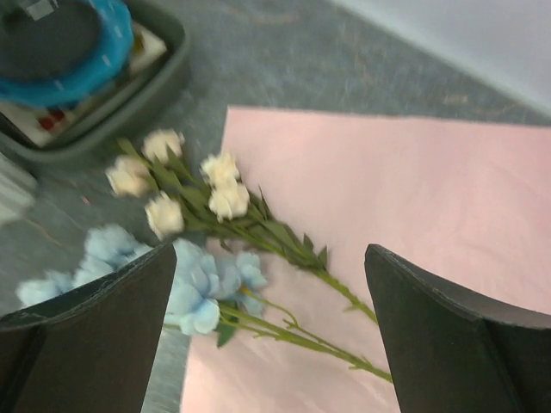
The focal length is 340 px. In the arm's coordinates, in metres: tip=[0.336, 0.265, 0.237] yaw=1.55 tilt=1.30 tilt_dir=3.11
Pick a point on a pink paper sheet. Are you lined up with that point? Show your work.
Pink paper sheet: pixel (452, 195)
Where the gripper would land if it went straight down: (269, 317)
Gap right in the image ~ 0.219 m
Gap up in the image ~ 0.136 m
Image right, in the arm's axes = (cos(yaw), sin(yaw)) = (cos(1.55), sin(1.55)) = (0.021, 1.000)
Image up, in the arm's axes = (-sin(yaw), cos(yaw)) = (-1.000, 0.021)
Move = gap right * image right + gap up * image up = 0.219 * (0.021, 1.000) + 0.136 * (-1.000, 0.021) = (-0.131, 0.222) m
Target = tip + move = (0.336, 0.265) + (-0.131, 0.222) = (0.205, 0.487) m
Length of the move = sqrt((-0.131)**2 + 0.222**2) = 0.258 m
Lined up (within 0.02 m)? 0.258 >= 0.02, so no
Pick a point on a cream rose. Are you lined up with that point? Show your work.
Cream rose: pixel (165, 219)
Where the gripper would land if it went straight down: (269, 317)
Gap right in the image ~ -0.108 m
Gap up in the image ~ 0.095 m
Image right, in the arm's axes = (cos(yaw), sin(yaw)) = (cos(1.55), sin(1.55)) = (0.021, 1.000)
Image up, in the arm's axes = (-sin(yaw), cos(yaw)) = (-1.000, 0.021)
Move = gap right * image right + gap up * image up = -0.108 * (0.021, 1.000) + 0.095 * (-1.000, 0.021) = (-0.097, -0.106) m
Target = tip + move = (0.336, 0.265) + (-0.097, -0.106) = (0.239, 0.159) m
Length of the move = sqrt((-0.097)**2 + (-0.106)**2) = 0.144 m
Lined up (within 0.02 m)? 0.144 >= 0.02, so no
